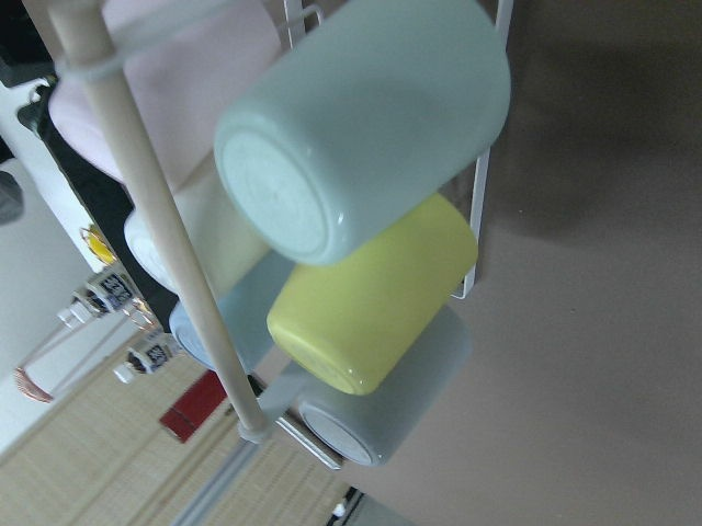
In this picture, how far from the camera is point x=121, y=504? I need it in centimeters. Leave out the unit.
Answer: 145.3
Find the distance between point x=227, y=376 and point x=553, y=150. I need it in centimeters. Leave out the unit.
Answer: 20.8
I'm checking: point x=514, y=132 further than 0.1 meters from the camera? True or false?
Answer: True
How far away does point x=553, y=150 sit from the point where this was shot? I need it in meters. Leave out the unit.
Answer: 0.271
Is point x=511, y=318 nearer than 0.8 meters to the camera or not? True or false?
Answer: True
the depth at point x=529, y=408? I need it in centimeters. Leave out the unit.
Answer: 42.6
